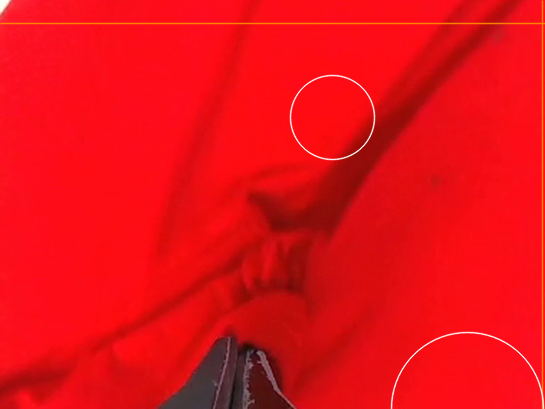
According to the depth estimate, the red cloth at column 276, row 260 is 17.3 cm from the camera.
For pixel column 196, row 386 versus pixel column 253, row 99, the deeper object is pixel column 253, row 99.
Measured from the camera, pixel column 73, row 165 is 17.4 cm away.
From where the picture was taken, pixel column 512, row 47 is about 15.5 cm away.
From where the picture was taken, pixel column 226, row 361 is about 12.0 cm away.
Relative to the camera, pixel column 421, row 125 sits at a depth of 16.1 cm.
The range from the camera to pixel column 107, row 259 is 17.8 cm.
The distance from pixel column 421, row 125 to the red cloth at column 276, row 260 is 5.8 cm.
